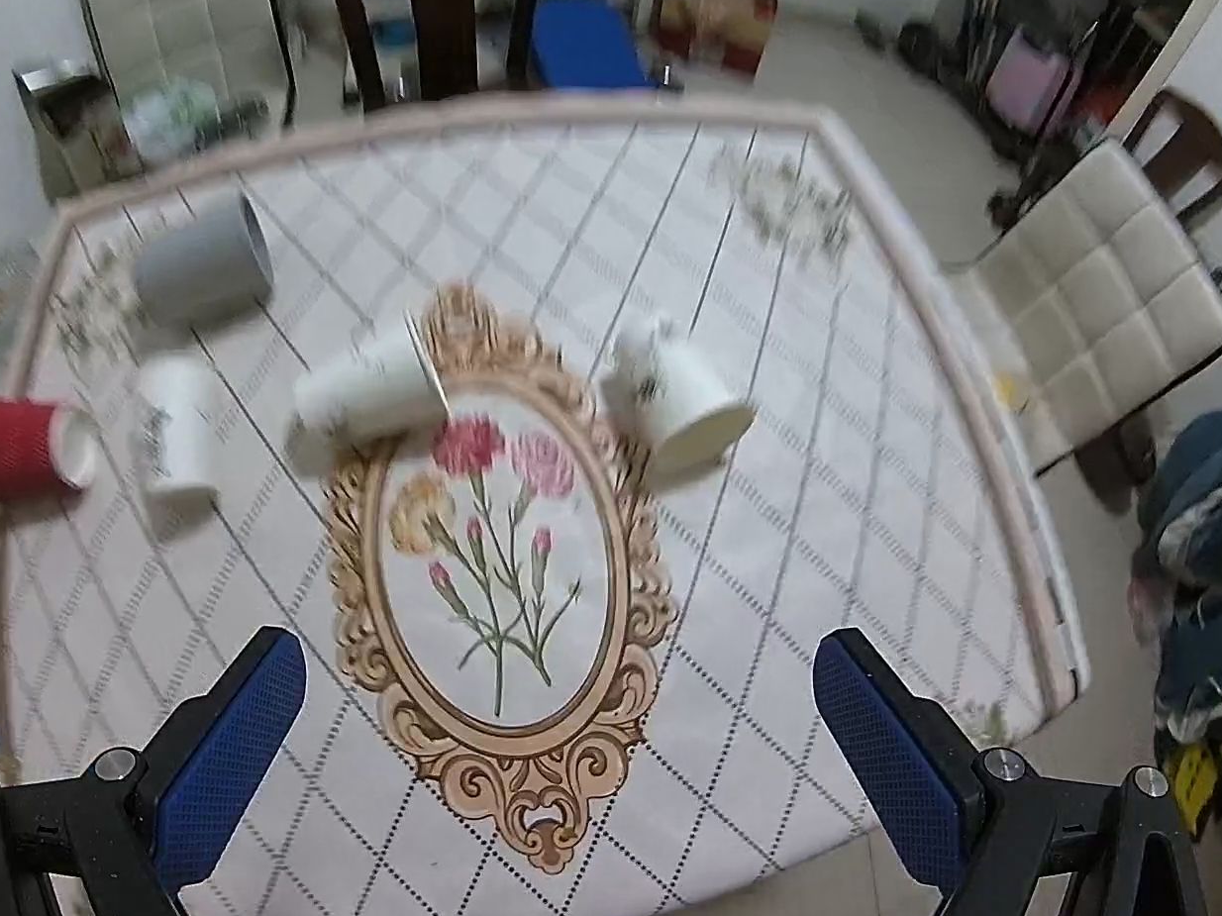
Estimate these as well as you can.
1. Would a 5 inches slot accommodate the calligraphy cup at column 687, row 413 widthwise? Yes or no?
Yes
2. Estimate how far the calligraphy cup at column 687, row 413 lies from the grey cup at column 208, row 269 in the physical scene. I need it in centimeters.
35.8 centimeters
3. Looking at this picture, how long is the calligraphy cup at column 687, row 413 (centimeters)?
10.5 centimeters
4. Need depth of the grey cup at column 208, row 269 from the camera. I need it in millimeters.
386 millimeters
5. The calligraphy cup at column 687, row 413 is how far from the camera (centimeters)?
36.4 centimeters
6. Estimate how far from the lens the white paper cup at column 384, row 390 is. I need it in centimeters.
36.4 centimeters
